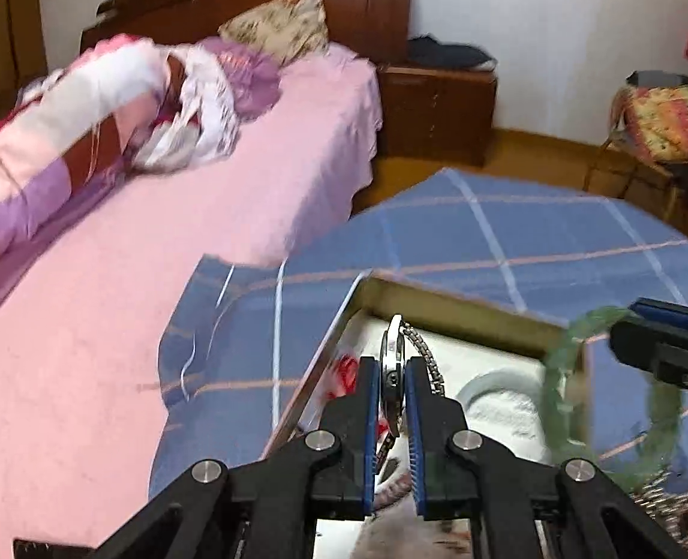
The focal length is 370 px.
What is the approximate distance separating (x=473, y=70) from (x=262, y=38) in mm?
938

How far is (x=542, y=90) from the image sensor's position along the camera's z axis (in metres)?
1.63

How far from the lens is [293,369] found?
22.3cm

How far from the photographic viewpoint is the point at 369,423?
8.8cm

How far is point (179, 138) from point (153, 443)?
2.178 feet

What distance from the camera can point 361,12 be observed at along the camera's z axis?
134.9 centimetres

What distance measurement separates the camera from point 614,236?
310 mm

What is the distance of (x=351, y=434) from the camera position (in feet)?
0.28

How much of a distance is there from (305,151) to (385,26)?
1.04 meters

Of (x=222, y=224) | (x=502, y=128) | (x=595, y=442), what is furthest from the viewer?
(x=502, y=128)

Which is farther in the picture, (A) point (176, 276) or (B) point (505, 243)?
(A) point (176, 276)

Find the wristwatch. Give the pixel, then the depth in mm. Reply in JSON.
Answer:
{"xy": [396, 360], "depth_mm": 120}

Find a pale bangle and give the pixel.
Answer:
(495, 387)

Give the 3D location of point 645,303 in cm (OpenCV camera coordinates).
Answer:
(11.3, 1.0, 10.5)

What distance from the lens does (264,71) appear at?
989mm

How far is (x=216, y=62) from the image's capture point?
0.89 m

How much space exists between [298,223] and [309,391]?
500 millimetres

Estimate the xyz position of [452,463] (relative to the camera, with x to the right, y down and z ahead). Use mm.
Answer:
(23, 41, 72)

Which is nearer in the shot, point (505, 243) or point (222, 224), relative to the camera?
point (505, 243)
